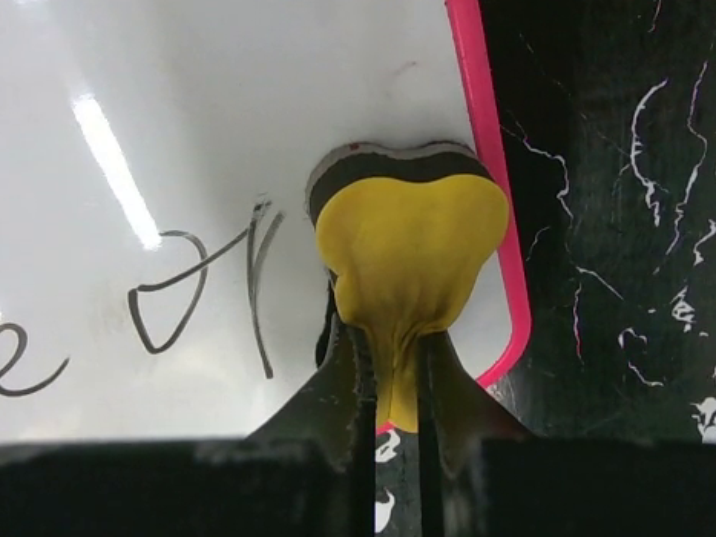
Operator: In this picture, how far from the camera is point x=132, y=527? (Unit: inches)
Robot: 1.3 inches
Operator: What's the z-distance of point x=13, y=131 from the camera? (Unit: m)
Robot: 0.131 metres
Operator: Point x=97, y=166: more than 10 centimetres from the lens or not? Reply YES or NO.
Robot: YES
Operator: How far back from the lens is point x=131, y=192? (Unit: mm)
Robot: 138 millimetres
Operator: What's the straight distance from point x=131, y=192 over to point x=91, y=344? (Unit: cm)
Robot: 4.2 centimetres
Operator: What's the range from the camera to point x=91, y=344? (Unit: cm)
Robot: 15.4 centimetres
